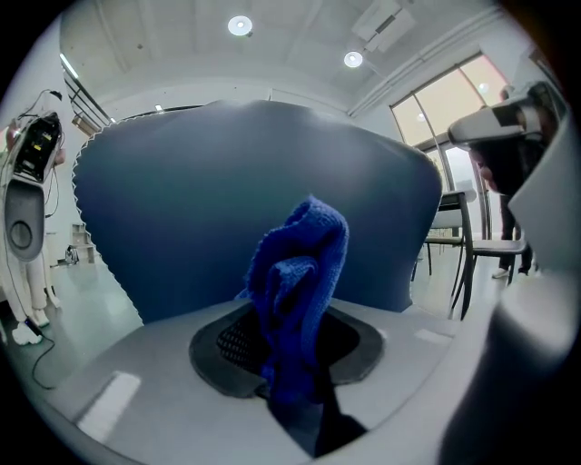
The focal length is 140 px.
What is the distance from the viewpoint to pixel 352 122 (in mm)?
3943

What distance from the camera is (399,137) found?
9.331 feet

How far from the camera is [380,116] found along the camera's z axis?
10.390 feet
